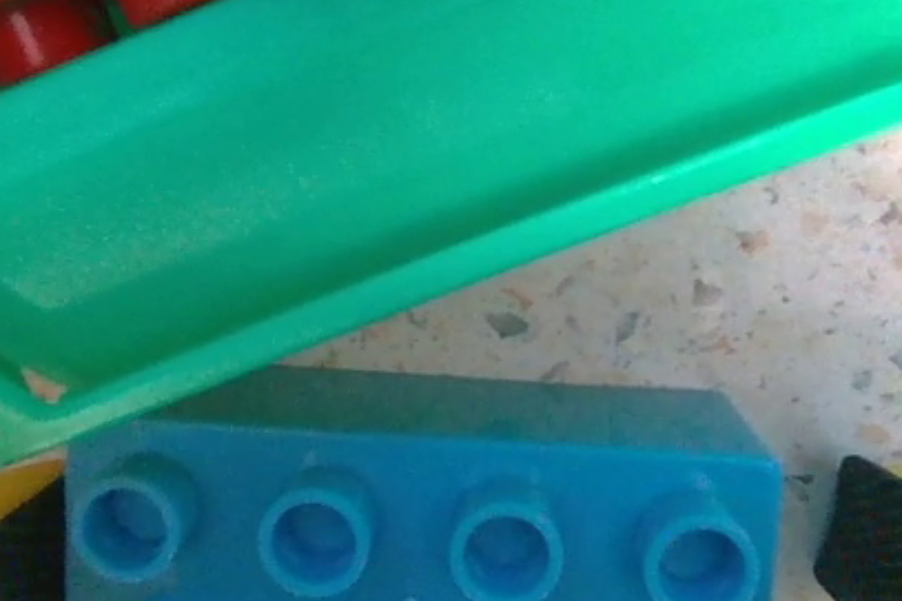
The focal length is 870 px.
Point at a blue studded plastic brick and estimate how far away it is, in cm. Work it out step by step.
Pixel: (309, 546)
Endpoints: (69, 546), (774, 546)
Apparent size = 774 - 69 = 705 px
Physical size ≈ 6.1 cm
Distance = focal length · physical size / apparent size = 870 · 6.1 / 705 = 7.5 cm
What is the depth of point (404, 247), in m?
0.054
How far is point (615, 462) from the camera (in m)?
0.074
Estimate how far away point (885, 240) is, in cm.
9.1
